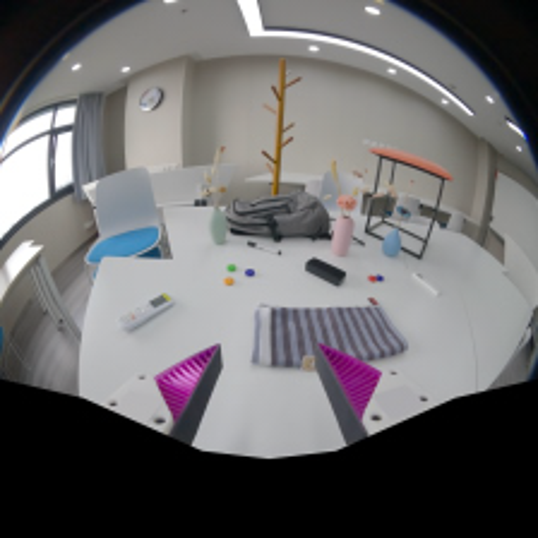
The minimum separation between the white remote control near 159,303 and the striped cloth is 215 millimeters.
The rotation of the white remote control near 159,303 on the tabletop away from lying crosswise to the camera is 55 deg.
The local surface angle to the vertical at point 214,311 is 90 deg.
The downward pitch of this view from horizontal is 33 deg.
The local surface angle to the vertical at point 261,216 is 54 deg.
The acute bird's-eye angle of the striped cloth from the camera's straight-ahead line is 88 deg.
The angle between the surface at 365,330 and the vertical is 87 deg.
